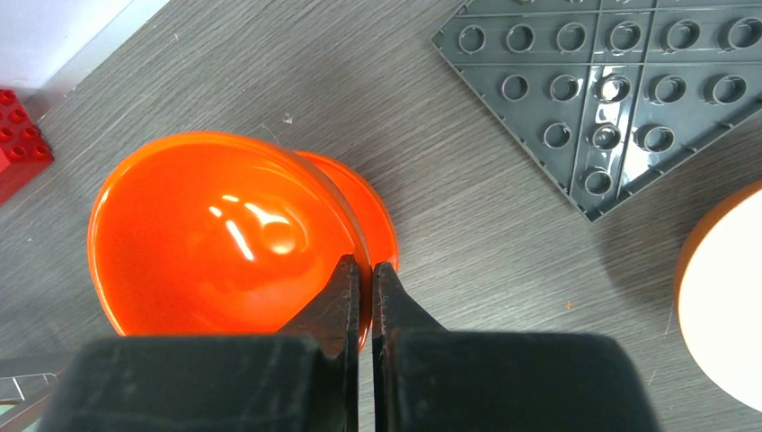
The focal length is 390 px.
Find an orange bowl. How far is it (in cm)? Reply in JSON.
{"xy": [225, 227], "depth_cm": 16.5}
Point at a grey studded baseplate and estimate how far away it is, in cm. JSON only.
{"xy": [617, 81], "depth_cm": 18.5}
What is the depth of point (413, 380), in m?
0.032
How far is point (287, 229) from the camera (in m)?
0.164
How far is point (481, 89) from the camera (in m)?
0.202
